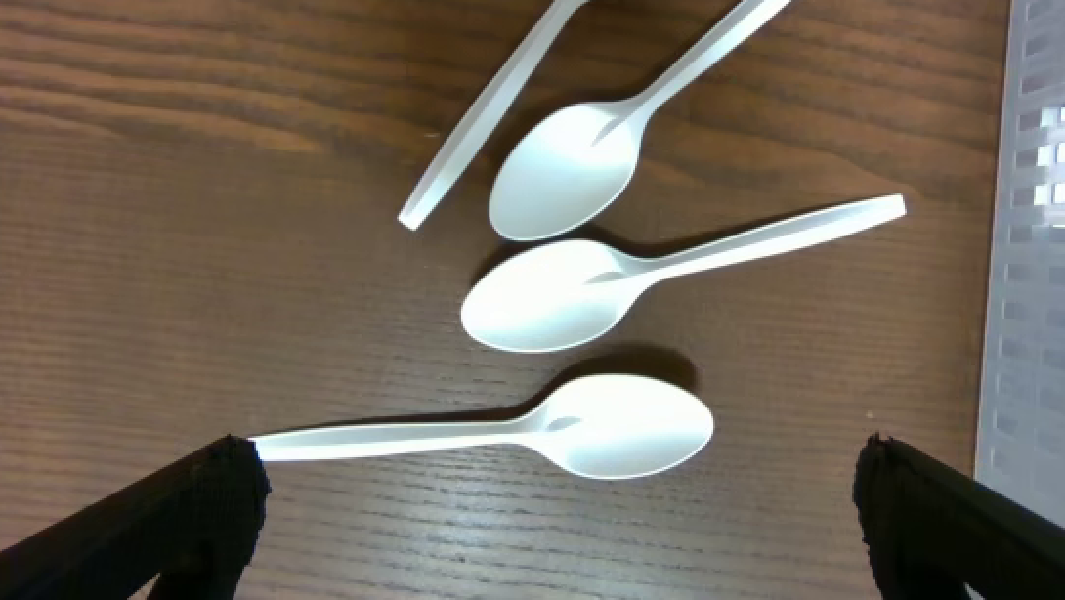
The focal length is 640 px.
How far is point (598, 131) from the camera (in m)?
0.23
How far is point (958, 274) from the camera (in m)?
0.24
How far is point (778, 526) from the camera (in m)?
0.24
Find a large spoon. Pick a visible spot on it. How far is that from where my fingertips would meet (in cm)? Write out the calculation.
Where the fingertips would meet: pixel (548, 474), depth ≈ 9.5 cm
Large spoon: pixel (616, 427), depth ≈ 22.5 cm
Forward = object depth - fingertip depth = 22.5 - 9.5 = 13.0 cm
Right of the fingertips ≈ 2.3 cm
Down from the fingertips ≈ 2.9 cm
Straight-line distance = √(forward² + right² + down²) = √(13.0² + 2.3² + 2.9²) = 13.5 cm
